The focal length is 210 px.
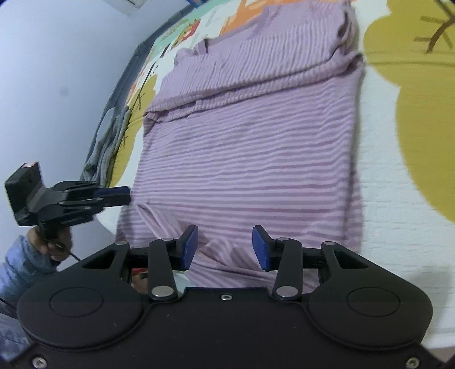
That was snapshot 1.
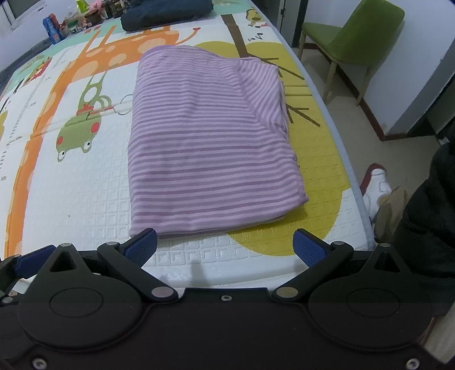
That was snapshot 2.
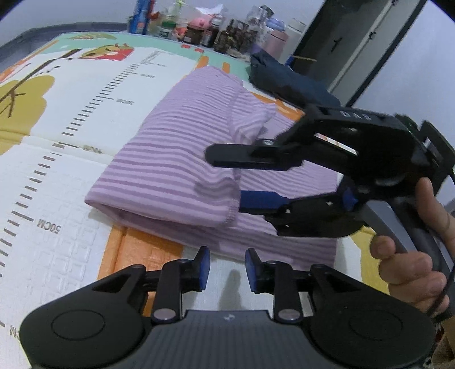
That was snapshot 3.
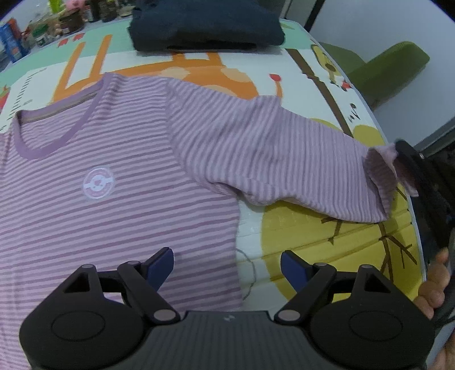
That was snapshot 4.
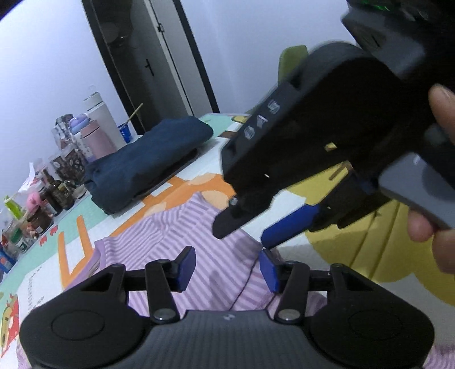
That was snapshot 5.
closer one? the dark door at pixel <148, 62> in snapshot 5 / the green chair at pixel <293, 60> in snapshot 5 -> The green chair.
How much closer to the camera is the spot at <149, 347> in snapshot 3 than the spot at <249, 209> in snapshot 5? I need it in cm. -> 7.6 centimeters.
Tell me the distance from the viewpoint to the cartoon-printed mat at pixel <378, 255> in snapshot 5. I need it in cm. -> About 16.0 centimeters.
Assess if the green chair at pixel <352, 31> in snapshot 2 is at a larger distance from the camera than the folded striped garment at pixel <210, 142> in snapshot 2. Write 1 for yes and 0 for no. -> 1
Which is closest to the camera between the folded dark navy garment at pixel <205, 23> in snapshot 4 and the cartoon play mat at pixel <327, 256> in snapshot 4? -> The cartoon play mat.
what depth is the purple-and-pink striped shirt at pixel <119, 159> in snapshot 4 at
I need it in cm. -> About 20.9 centimeters.
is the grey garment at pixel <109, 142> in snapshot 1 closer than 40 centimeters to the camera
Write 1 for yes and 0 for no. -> 0
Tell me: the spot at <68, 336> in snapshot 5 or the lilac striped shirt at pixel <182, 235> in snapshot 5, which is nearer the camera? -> The spot at <68, 336> in snapshot 5.
